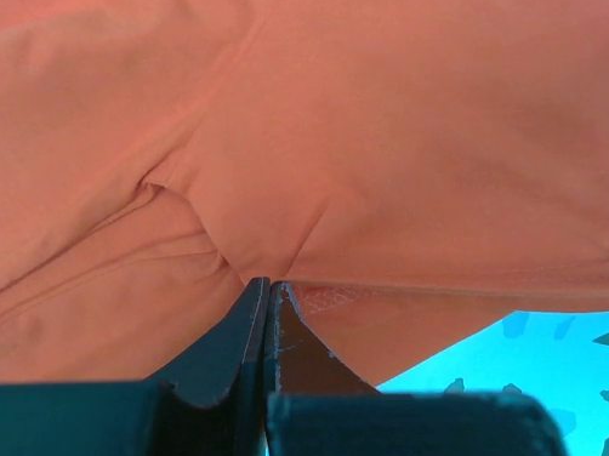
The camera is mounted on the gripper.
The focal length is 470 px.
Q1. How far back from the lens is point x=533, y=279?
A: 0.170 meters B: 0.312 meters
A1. A

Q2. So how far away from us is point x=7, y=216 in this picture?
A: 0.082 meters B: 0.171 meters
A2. B

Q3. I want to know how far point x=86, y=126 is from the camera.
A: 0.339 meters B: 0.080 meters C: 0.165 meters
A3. C

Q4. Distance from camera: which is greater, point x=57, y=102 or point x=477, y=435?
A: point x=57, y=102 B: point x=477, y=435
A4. A

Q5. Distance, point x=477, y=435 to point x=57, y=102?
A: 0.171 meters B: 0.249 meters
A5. A

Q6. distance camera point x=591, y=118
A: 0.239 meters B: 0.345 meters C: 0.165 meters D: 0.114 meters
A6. C

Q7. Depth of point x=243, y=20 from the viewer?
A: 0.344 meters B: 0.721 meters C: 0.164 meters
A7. C

